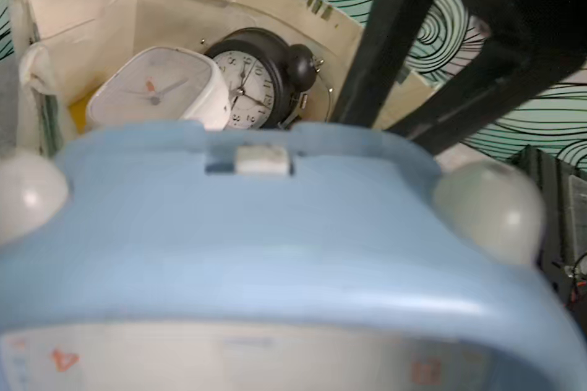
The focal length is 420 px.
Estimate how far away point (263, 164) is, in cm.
6.0
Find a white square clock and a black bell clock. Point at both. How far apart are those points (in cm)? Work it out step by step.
White square clock: at (164, 92), depth ≈ 31.7 cm
Black bell clock: at (253, 76), depth ≈ 34.4 cm
Gap across the image ≈ 7.1 cm
Depth gap = 34.4 - 31.7 = 2.7 cm
Distance = sqrt(gap across the image^2 + depth gap^2) = sqrt(7.1^2 + 2.7^2) = 7.6 cm
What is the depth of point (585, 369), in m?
0.047
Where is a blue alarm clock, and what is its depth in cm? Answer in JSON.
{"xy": [247, 259], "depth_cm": 4.5}
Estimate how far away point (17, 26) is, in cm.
25.0
